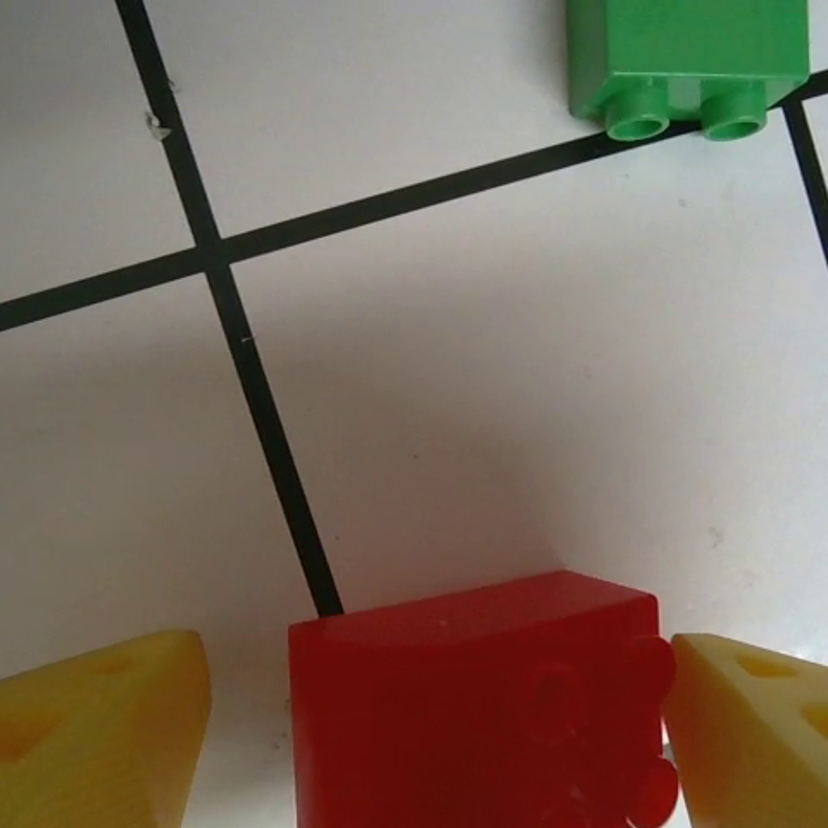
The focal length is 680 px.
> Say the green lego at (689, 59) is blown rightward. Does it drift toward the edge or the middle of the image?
the edge
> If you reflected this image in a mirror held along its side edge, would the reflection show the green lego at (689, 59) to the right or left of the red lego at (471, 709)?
left
